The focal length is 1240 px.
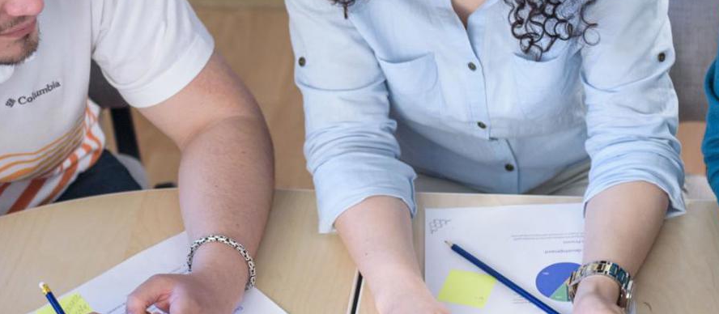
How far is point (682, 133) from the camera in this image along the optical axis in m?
3.04

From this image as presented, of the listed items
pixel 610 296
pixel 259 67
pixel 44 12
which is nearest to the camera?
pixel 610 296

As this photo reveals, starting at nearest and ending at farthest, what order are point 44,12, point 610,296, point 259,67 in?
point 610,296 → point 44,12 → point 259,67

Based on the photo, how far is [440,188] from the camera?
6.15 feet

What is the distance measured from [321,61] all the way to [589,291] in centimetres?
50

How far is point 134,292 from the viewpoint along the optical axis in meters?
1.35

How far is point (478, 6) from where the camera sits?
1618 millimetres

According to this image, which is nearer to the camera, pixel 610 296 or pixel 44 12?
pixel 610 296

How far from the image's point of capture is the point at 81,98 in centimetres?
174

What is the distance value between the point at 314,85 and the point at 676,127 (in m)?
0.47

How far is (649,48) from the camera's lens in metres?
1.59

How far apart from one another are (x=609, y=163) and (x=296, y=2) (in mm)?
450

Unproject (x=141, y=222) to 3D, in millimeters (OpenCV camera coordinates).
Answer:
(-276, 83, 1557)

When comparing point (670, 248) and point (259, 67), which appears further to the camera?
point (259, 67)

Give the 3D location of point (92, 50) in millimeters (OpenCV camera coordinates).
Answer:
(-367, -146, 1703)

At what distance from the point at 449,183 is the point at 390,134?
25cm

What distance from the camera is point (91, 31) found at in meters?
1.67

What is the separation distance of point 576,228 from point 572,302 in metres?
0.16

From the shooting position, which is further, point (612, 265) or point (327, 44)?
point (327, 44)

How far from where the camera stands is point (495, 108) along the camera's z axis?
66.7 inches

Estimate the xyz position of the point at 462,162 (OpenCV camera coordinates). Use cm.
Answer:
(15, 1, 183)

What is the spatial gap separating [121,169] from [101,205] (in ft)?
1.38

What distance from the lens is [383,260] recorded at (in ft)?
4.64
